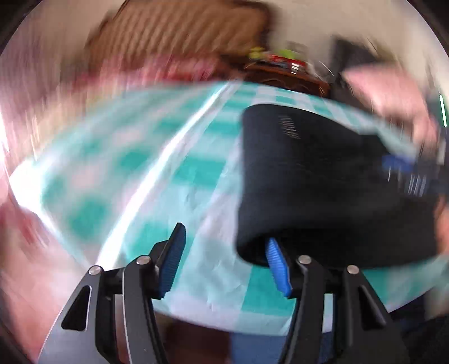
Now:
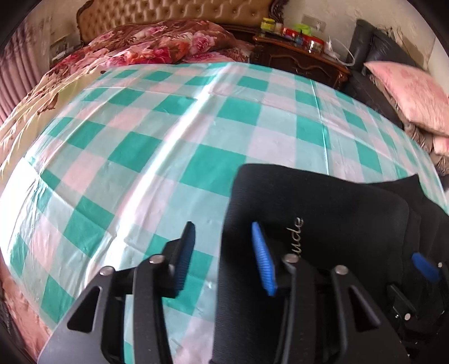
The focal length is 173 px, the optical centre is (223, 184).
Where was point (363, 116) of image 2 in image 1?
[331, 108]
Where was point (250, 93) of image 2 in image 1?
[243, 97]
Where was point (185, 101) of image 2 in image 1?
[199, 102]
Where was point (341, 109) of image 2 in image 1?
[311, 104]
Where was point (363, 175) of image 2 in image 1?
hidden
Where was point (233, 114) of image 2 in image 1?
[232, 105]
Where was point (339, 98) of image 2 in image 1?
[311, 99]
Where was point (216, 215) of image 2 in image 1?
[226, 141]
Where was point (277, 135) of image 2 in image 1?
hidden
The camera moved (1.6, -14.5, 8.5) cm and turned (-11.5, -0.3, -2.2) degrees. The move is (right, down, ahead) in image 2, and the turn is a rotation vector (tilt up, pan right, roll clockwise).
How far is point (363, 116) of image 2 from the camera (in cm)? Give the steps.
Match in image 1: (331, 108)
Lens distortion: too large to triangulate
Estimated depth ≈ 28.8 cm
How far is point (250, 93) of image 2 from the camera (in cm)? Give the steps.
Match in image 1: (243, 97)
Lens distortion: too large to triangulate
Estimated depth ≈ 27.3 cm
